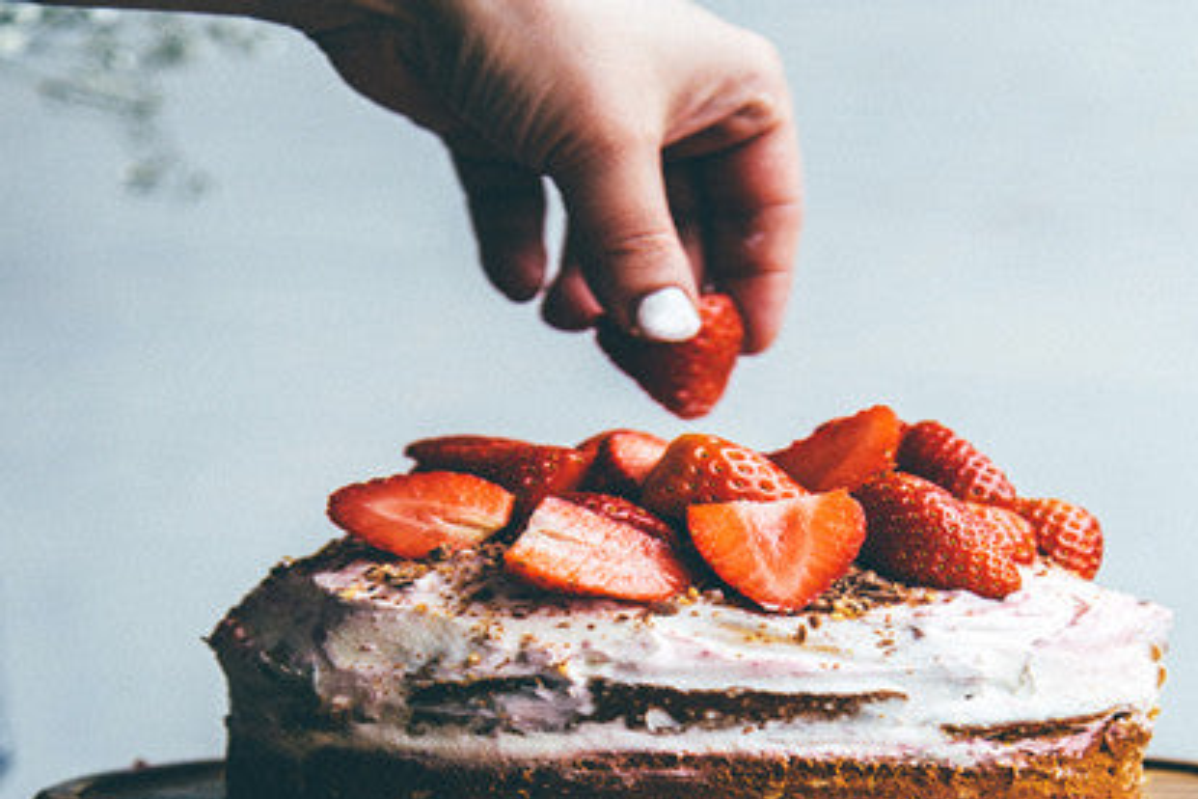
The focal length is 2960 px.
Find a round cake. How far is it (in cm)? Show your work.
Location: (681, 673)
Edge pixels: (221, 655), (1158, 681)
Span in the image = √((1158 − 221)² + (681 − 655)²) = 937 px
True span ≈ 21.3 cm
Depth = focal length × true span / span in the image = 2960 × 21.3 / 937 = 67.3 cm
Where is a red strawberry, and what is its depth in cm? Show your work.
Location: (594, 557)
Edge pixels: (516, 539), (690, 577)
Span in the image = √((690 − 516)² + (577 − 539)²) = 178 px
True span ≈ 4.0 cm
Depth = focal length × true span / span in the image = 2960 × 4.0 / 178 = 66.5 cm
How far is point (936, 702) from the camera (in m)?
0.672
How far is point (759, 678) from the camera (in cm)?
66.1
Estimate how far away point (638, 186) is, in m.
0.719
